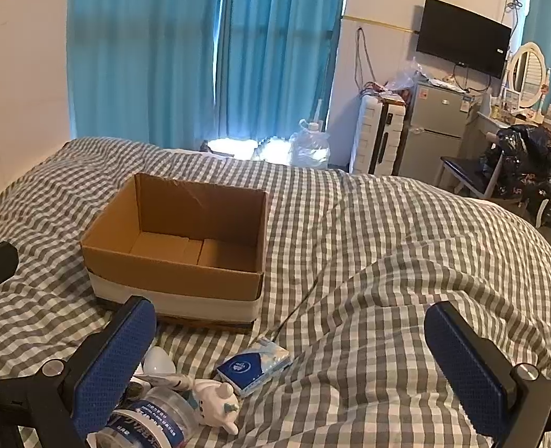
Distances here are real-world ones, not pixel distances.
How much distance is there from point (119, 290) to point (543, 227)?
2.833 metres

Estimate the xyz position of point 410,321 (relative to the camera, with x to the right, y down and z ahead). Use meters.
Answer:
(0.144, 0.106, 0.316)

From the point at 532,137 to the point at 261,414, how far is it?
5.077ft

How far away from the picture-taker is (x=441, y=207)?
51.8 centimetres

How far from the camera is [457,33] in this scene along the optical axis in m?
1.752

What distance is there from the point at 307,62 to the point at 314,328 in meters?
2.307

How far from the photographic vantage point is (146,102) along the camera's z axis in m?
1.519

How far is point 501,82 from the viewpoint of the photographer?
186.0 centimetres

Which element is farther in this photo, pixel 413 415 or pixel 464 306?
pixel 464 306

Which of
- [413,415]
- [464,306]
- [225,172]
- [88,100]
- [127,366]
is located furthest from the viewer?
[88,100]

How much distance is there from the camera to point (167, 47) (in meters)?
1.562

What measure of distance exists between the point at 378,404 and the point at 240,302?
0.195 m

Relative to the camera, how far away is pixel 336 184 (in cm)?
69.6

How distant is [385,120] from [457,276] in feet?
5.721

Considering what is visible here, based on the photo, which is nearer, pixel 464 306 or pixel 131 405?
pixel 131 405

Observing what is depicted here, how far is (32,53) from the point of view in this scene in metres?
0.652

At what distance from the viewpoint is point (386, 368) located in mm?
259

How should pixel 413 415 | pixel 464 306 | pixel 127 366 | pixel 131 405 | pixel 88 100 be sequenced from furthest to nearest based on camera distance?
pixel 88 100, pixel 464 306, pixel 131 405, pixel 413 415, pixel 127 366

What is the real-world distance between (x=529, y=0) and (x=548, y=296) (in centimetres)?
255.5

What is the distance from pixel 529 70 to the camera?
1700mm

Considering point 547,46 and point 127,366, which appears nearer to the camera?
point 127,366

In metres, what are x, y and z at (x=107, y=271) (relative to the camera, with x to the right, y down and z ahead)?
(-0.195, 0.057, 0.339)

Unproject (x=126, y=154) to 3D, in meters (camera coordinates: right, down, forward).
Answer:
(-0.386, -0.173, 0.758)
